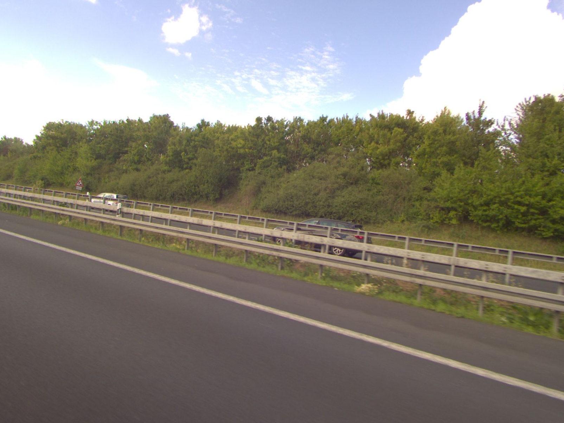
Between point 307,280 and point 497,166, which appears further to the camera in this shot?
point 497,166

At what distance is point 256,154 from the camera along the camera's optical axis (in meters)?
40.7

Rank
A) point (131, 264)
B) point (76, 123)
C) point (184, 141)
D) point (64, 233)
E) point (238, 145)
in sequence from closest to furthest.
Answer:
point (131, 264) → point (64, 233) → point (238, 145) → point (184, 141) → point (76, 123)

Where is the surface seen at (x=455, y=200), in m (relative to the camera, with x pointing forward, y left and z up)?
(27.40, -13.45, 0.79)

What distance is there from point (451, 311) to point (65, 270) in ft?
26.1

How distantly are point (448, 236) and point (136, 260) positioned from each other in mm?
24634

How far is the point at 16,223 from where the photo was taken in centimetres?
1370

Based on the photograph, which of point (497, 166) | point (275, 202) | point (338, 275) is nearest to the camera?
point (338, 275)

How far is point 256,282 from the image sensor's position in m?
7.97

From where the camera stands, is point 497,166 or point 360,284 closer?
point 360,284

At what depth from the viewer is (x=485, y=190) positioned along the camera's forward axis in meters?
25.9

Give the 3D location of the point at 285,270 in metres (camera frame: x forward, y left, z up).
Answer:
(10.20, -0.11, -1.68)

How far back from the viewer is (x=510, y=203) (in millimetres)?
24800

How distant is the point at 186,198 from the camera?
137 feet

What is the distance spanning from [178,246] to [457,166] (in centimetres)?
2564

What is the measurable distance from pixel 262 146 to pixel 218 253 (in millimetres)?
28194

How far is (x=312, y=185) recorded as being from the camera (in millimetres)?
34275

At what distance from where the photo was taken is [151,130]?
56.4 m

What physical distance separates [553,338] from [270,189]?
31162 mm

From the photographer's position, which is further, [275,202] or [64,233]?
[275,202]

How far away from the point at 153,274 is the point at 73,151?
6125 cm

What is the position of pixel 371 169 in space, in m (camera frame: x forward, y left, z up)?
(39.24, -9.96, 4.53)

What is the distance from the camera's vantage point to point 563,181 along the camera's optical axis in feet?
76.2
